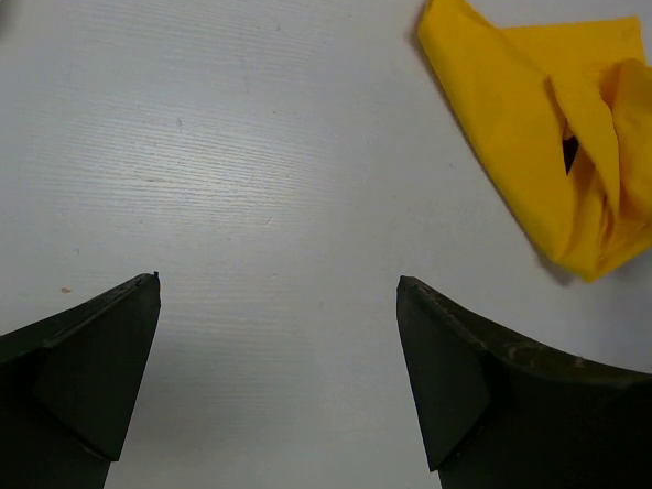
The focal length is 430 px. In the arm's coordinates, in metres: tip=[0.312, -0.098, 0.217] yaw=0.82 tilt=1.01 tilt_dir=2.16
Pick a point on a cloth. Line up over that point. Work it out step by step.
Cloth: at (528, 89)
Spot straight below the gripper: (197, 278)
Offset right in the image ≈ 0.332 m
Offset up in the image ≈ 0.196 m
Image right, in the arm's axes = (cos(yaw), sin(yaw)) = (cos(0.82), sin(0.82)) = (0.682, 0.731)
Image up, in the arm's axes = (-sin(yaw), cos(yaw)) = (-0.731, 0.682)
Move = offset right · image right + offset up · image up = 0.332 · (0.682, 0.731) + 0.196 · (-0.731, 0.682) = (0.083, 0.376) m
Target = tip + move = (0.312, -0.098) + (0.083, 0.376) = (0.395, 0.278) m
Distance to move = √(0.083² + 0.376²) = 0.385 m
Lined up to begin with (within 0.02 m)? 0.385 ≥ 0.02, so no
